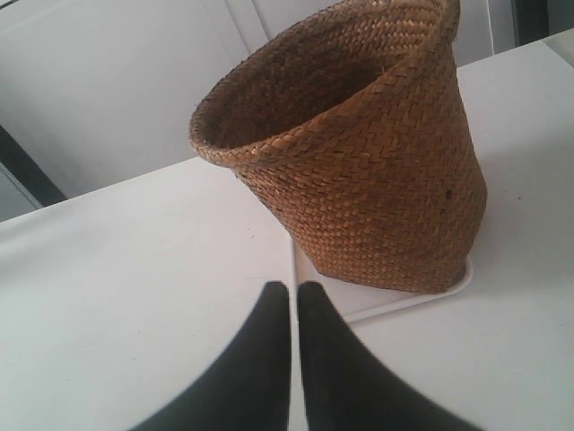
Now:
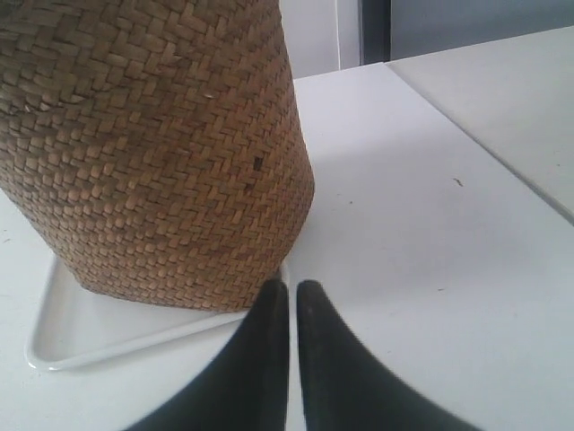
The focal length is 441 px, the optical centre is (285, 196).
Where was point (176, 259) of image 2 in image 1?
[394, 261]
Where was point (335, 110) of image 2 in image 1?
[498, 104]
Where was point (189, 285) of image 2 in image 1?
[402, 277]
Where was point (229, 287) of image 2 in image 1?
[430, 278]
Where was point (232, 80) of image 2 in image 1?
[431, 146]
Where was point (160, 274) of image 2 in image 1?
[383, 270]
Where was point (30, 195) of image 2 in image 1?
[303, 225]
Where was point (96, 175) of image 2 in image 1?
[347, 215]
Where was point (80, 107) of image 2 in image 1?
[342, 182]
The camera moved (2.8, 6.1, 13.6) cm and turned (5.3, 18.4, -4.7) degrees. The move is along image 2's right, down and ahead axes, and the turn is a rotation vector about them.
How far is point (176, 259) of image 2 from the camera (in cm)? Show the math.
In image 1: (394, 261)
Lens distortion: small
With the camera's turn undone = (394, 261) rotated by (-5.3, -18.4, 4.7) degrees = (244, 304)
Shift in x = 244 - 176 = 68 px
Pixels from centre = 244 - 285 = -41 px
Depth = (focal length · move right - pixels from centre · move ahead) / shift = (441 · 2.8 - (-41) · 13.6) / 68 = (1234.8 - (-557.6)) / 68 = 1792.4 / 68 = 26.4 cm
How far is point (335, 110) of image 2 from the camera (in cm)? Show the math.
In image 1: (498, 104)
Lens distortion: small
With the camera's turn undone = (498, 104) rotated by (-5.3, -18.4, 4.7) degrees = (345, 163)
Shift in y = 163 - 110 = 53 px
Pixels from centre = 163 - 196 = -33 px
Depth = (focal length · move down - pixels from centre · move ahead) / shift = (441 · 6.1 - (-33) · 13.6) / 53 = (2690.1 - (-448.8)) / 53 = 3138.9 / 53 = 59.2 cm
